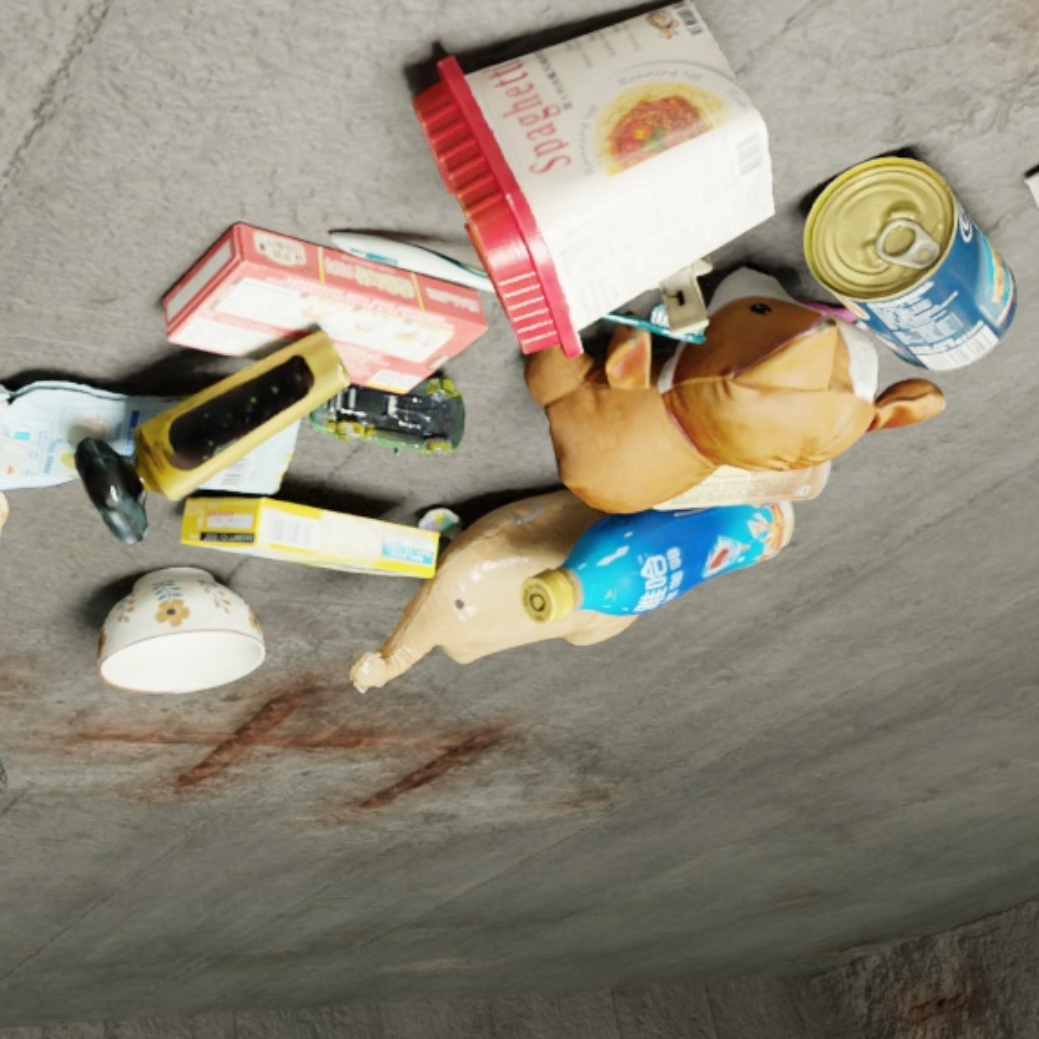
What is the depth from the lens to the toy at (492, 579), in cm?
109.9
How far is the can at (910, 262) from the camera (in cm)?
84.5
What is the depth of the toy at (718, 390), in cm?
89.0
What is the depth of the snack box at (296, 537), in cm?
104.1
